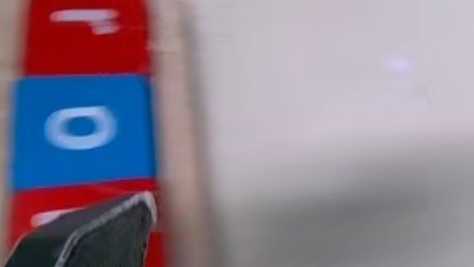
For horizontal centring in the image, the red block @ (81, 28) has to move to the right.
Along the image's vertical axis, the red block @ (81, 28) is displaced from the blue block @ (81, 129) in this direction: up.
